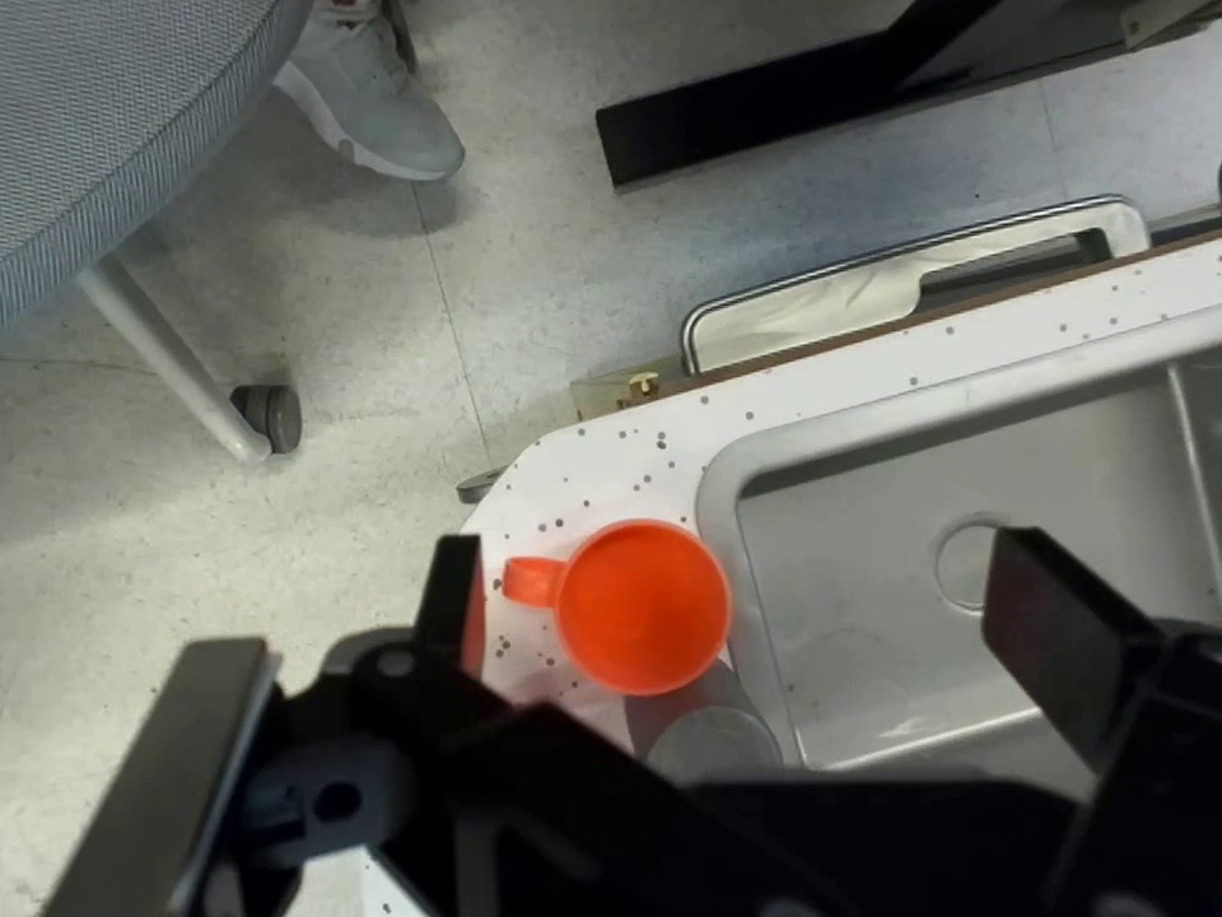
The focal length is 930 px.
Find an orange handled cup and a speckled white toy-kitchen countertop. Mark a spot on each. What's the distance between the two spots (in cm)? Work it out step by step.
Orange handled cup: pixel (646, 606), depth ≈ 30.6 cm
Speckled white toy-kitchen countertop: pixel (598, 475), depth ≈ 34.1 cm
Gap in the image plane ≈ 4.5 cm
Depth gap = 34.1 - 30.6 = 3.5 cm
Total distance = sqrt(gap in the image plane^2 + depth gap^2) = sqrt(4.5^2 + 3.5^2) = 5.7 cm
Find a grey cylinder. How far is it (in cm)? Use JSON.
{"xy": [713, 740], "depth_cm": 27.6}
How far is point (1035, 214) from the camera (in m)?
0.468
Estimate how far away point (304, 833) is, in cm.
9.5
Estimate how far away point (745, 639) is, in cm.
34.1
